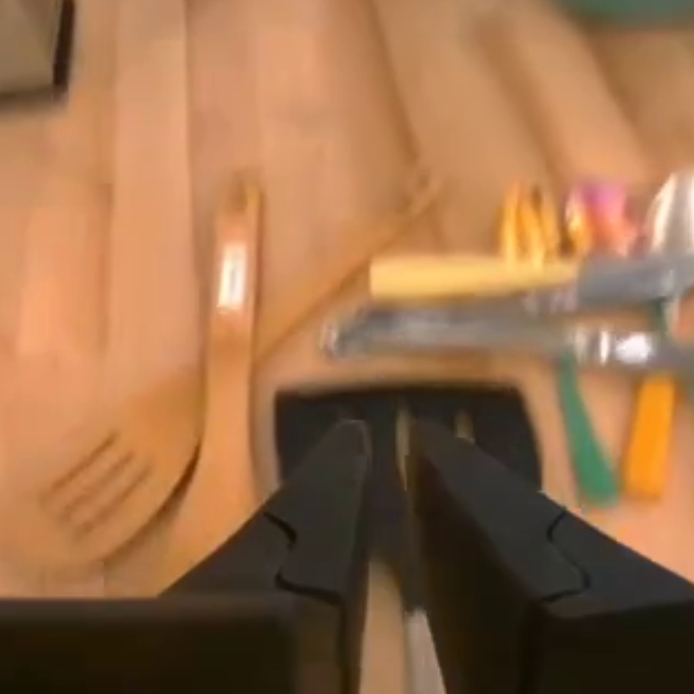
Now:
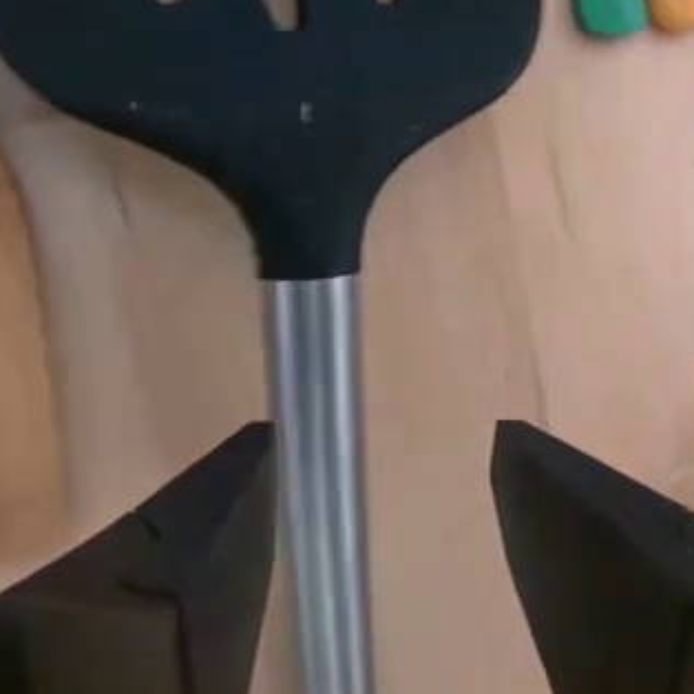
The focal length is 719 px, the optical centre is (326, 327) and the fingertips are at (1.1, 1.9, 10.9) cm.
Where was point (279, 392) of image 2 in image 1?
[410, 676]
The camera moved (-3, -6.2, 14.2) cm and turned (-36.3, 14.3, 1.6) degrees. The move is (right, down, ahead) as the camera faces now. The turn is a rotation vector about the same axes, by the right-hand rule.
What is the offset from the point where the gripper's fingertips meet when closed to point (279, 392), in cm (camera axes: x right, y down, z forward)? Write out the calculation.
Same point in image 1: (410, 676)
Lens distortion: small
With the camera's turn undone = (410, 676) rotated by (36.3, -14.3, -1.6) degrees = (227, 193)
Parallax in y = 193 - 392 = -199 px
Pixels from centre = 193 - 327 = -134 px
Depth = (focal length × move down - pixels from centre × move ahead) / parallax = (719 × (-6.2) - (-134) × 14.2) / (-199) = (-4457.8 - (-1902.8)) / (-199) = -2555 / (-199) = 12.8 cm
Right of the camera = (x - centre x) × depth / focal length = (279 - 326) × 12.8 / 719 = -0.8 cm
Down from the camera = (y - centre y) × depth / focal length = (392 - 327) × 12.8 / 719 = 1.2 cm
From the fingertips = (right, down, depth) - fingertips = (-0.8, 1.2, 12.8) - (1.1, 1.9, 10.9) = (-1.9, -0.7, 1.9) cm
Between the fingers? no
